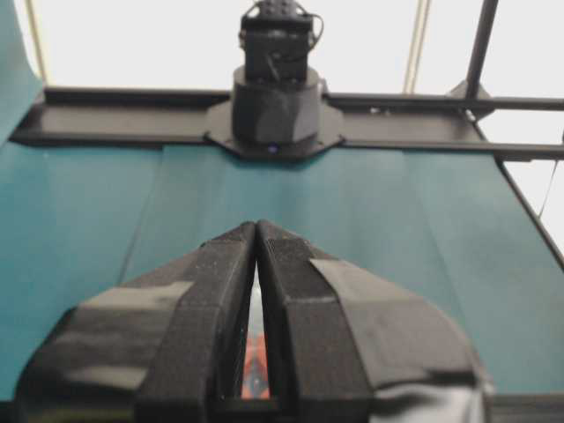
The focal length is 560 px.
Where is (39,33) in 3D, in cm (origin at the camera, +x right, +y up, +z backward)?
(-69.3, 51.8, -166.4)

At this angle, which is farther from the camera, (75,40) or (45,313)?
(75,40)

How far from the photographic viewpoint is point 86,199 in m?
0.683

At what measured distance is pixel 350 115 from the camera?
0.929 m

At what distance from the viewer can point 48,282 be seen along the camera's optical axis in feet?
1.803

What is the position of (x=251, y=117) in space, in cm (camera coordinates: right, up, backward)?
(-2.8, 12.4, -77.0)

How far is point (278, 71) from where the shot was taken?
0.744 m

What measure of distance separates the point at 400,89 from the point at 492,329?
138.9 centimetres

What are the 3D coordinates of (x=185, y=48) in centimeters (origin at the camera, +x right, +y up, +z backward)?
(-26.4, 48.9, -171.8)

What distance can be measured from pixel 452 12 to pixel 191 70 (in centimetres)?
81.2

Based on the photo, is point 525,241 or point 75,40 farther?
point 75,40

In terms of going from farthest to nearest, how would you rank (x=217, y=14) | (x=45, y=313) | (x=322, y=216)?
1. (x=217, y=14)
2. (x=322, y=216)
3. (x=45, y=313)

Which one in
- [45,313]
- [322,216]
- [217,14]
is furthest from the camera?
[217,14]

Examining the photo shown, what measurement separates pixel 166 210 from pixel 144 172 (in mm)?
106

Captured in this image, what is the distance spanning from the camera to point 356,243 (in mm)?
609

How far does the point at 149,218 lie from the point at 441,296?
0.331 meters

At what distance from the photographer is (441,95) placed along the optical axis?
0.973 metres

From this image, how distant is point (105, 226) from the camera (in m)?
0.634

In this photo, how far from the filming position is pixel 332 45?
1698mm

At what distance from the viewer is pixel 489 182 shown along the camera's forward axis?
0.739m

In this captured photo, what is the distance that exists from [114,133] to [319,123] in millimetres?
305

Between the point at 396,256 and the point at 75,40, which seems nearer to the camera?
the point at 396,256

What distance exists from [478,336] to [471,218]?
7.86 inches
